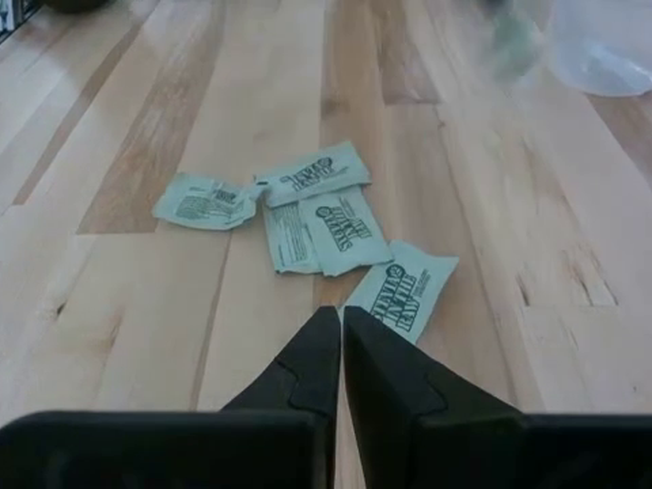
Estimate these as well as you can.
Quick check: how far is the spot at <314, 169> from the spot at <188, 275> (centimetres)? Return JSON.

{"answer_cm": 9.4}

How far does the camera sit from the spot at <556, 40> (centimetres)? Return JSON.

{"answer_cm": 30.1}

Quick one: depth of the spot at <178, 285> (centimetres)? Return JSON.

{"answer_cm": 20.8}

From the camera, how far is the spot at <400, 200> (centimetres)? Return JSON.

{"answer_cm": 23.9}

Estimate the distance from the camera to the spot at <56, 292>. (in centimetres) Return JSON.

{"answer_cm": 20.7}

